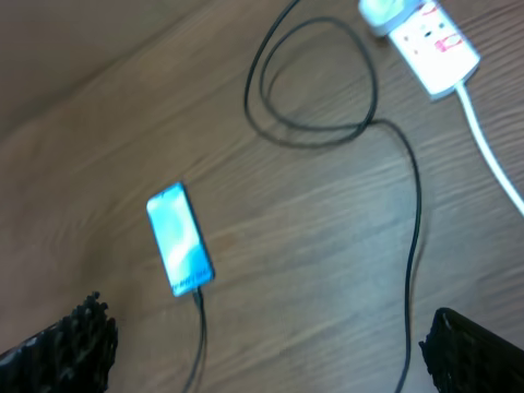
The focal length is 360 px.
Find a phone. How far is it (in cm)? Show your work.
Pixel: (168, 207)
Endpoints: (163, 192), (195, 287)
Size in the image = sqrt((195 - 163)^2 + (287 - 192)^2) = 100 px
True size ≈ 15.6 cm
Depth = focal length * true size / size in the image = 360 * 15.6 / 100 = 56.2 cm
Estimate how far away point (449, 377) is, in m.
0.086
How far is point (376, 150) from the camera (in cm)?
45.1
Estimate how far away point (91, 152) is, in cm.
64.4
